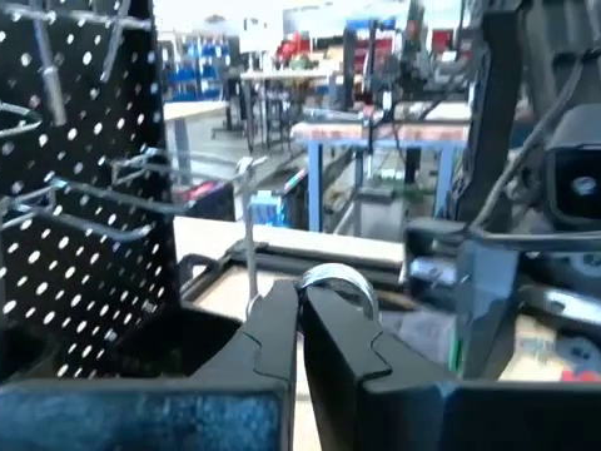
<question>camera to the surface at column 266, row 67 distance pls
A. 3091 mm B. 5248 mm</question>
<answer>B</answer>
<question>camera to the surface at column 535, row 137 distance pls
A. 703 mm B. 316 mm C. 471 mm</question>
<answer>B</answer>
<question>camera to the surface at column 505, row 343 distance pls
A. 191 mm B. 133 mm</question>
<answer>A</answer>
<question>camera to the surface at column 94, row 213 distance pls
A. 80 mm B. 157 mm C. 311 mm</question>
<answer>C</answer>
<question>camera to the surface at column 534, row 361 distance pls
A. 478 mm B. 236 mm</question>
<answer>A</answer>
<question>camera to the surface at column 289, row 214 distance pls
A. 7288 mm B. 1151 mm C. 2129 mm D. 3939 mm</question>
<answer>C</answer>
